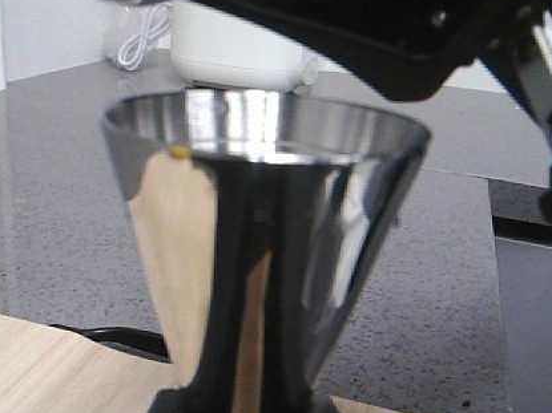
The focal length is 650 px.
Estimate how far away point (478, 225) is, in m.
0.546
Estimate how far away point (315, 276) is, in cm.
8.2
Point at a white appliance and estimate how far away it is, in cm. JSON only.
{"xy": [218, 49], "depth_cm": 91.4}
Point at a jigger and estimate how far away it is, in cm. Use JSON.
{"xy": [262, 193], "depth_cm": 7.2}
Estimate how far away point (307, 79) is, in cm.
97.1
